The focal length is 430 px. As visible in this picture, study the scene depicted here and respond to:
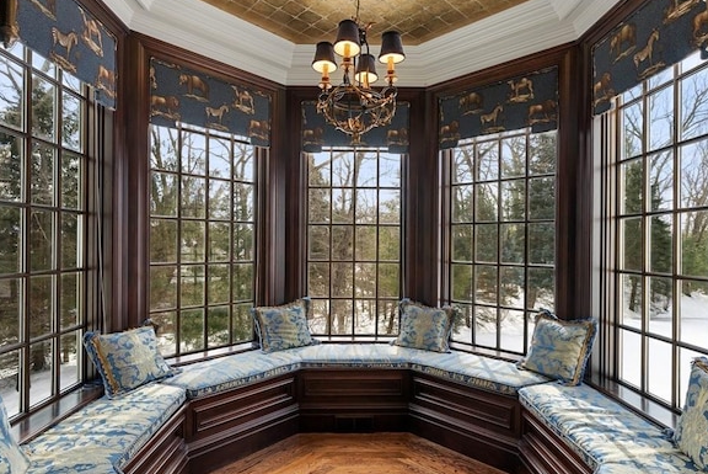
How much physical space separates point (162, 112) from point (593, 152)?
3.02 m

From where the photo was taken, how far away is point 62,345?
99.7 inches

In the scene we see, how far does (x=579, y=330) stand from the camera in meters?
2.78

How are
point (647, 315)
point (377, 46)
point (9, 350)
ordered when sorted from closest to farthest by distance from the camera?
1. point (9, 350)
2. point (647, 315)
3. point (377, 46)

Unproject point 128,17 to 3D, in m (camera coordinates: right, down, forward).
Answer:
(-1.49, -1.45, 2.89)

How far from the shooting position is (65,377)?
8.43 ft

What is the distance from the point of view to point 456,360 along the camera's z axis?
325 centimetres

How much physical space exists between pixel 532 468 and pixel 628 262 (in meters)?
1.40

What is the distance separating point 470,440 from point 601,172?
2050mm

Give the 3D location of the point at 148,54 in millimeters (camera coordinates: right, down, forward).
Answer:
(-1439, -1272, 3047)

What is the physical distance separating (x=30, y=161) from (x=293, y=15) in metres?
1.99

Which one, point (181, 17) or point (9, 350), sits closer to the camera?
point (9, 350)

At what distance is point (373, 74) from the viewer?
231 centimetres

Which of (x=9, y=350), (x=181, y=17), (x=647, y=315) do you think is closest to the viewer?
(x=9, y=350)

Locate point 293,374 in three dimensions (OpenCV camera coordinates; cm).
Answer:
(-47, 107, 330)

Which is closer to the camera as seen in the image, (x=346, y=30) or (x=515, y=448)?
(x=346, y=30)

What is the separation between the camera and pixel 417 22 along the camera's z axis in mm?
3287

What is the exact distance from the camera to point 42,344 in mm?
2368

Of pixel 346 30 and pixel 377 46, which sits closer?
pixel 346 30

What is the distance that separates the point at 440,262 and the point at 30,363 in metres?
2.91

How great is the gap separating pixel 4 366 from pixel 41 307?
1.16 ft

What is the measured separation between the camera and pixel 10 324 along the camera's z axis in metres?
2.15

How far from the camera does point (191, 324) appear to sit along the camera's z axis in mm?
3364
